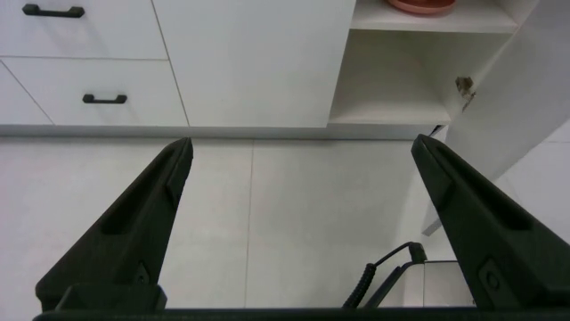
The surface at (285, 242) — depth?
A: 0.680 metres
B: 1.380 metres
-> A
What's the camera depth reading for the surface at (157, 43)?
A: 0.548 metres
B: 0.864 metres
-> A
what depth is the surface at (28, 273) at
A: 0.614 metres
B: 0.314 metres
-> A
